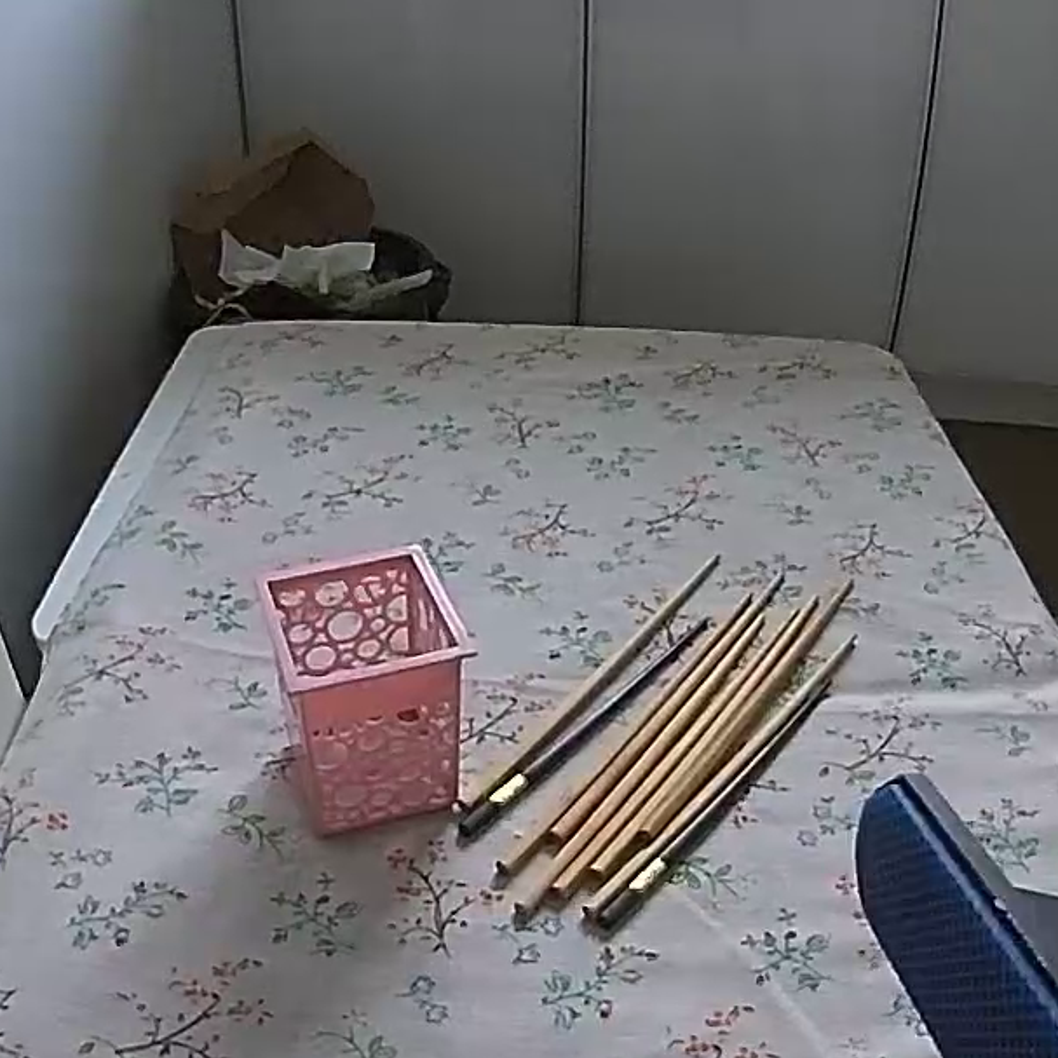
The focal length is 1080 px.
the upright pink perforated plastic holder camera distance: 422 millimeters
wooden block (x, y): not in view
